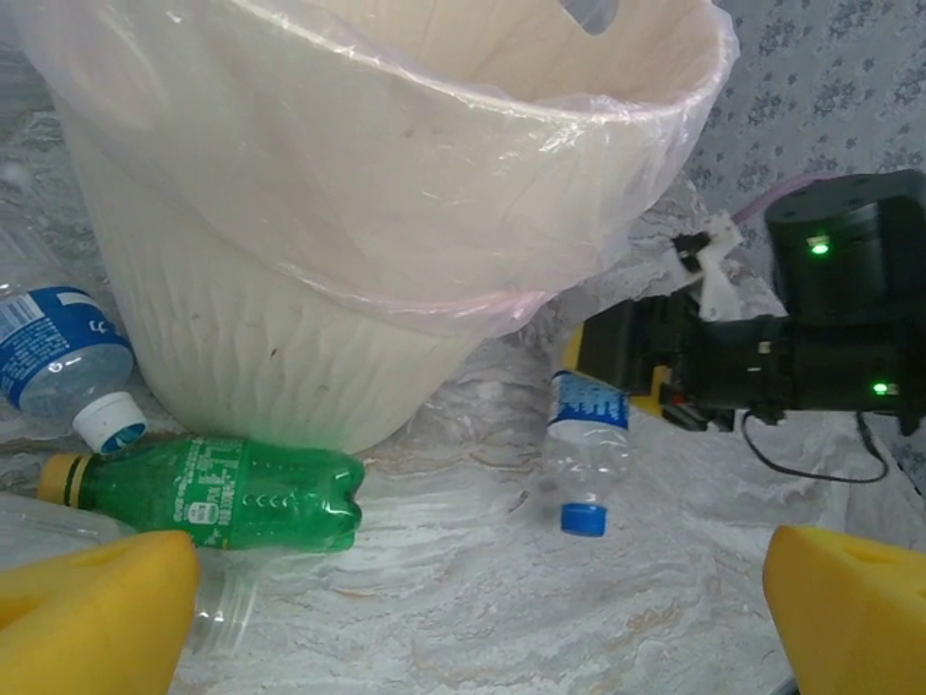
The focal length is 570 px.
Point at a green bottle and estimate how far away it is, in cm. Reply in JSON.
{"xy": [239, 495], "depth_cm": 29.3}
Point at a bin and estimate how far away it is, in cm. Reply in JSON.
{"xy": [339, 191], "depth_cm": 15.2}
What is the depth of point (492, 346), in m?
0.488
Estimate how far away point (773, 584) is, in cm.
9.1
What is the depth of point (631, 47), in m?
0.278
